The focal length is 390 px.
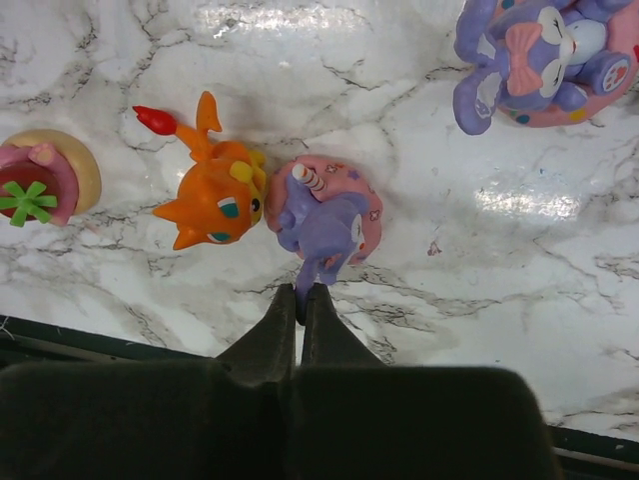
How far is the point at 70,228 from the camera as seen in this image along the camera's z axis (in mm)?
264

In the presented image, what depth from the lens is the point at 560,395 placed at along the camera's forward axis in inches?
9.21

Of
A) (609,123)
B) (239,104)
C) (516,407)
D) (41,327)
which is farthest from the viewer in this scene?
(41,327)

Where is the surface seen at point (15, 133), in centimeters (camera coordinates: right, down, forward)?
(-19.2, -6.8, 24.2)

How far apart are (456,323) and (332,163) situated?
0.119 metres

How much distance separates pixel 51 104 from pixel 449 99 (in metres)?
0.226

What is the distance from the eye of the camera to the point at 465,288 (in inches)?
8.65

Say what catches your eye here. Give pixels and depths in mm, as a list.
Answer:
- orange figurine [210, 194]: 165 mm
- pink doughnut [357, 182]: 190 mm
- pink-and-red toy [34, 185]: 196 mm

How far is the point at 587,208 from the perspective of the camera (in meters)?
0.189

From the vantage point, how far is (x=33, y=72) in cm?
22.3

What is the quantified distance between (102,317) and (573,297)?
0.313 m

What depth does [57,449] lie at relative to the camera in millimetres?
30

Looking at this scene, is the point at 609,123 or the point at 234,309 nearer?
the point at 609,123

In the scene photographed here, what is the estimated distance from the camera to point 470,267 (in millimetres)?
214

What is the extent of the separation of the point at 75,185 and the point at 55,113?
1.90 inches

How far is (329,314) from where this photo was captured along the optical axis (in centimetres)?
11.1

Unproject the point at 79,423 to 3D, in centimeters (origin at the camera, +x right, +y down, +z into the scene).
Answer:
(-1.9, 1.5, 3.1)

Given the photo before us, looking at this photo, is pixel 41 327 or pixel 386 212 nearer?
pixel 386 212
